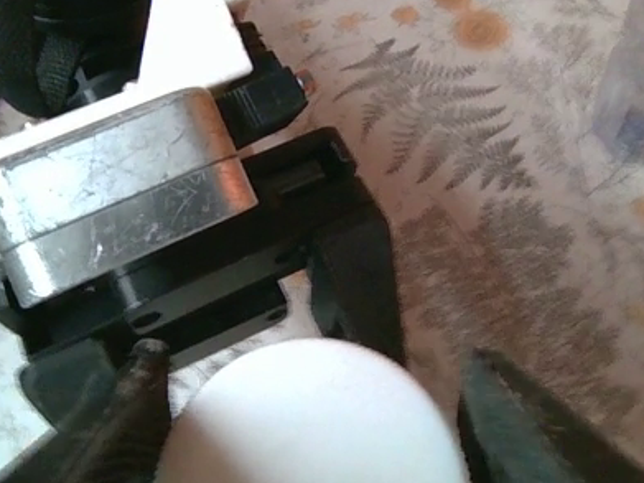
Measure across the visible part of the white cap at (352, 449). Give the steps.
Real size ~ 3.7 cm
Opposite edges: (165, 449), (458, 449)
Size in the image = 458 - 165 = 293 px
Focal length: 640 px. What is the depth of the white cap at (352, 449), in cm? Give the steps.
Depth = focal length * real size / size in the image = 640 * 3.7 / 293 = 8.1 cm
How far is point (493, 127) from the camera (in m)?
0.416
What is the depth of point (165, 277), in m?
0.159
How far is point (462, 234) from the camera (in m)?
0.376
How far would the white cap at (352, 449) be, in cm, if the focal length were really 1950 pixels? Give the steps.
Depth = focal length * real size / size in the image = 1950 * 3.7 / 293 = 24.6 cm
